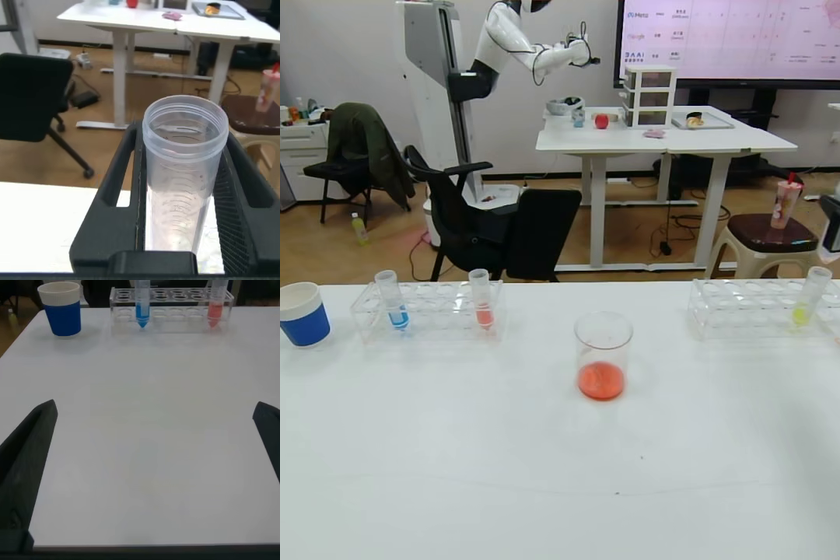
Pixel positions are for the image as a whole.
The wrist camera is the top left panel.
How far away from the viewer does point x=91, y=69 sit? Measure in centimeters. 255.3 centimeters.
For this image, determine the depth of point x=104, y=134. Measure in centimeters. 170.3 centimeters.
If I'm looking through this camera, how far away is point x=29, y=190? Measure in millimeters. 413 millimeters.
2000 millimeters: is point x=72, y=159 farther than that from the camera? No.
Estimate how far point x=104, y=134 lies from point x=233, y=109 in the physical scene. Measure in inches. 34.7 inches.
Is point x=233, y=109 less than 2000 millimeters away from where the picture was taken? Yes.
